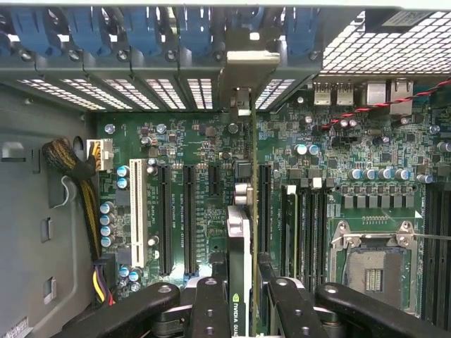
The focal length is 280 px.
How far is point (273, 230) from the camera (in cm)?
23.1
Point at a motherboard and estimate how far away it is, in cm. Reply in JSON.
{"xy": [342, 193], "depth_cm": 23.2}
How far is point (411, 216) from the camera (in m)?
0.235
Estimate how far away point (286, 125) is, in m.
0.228
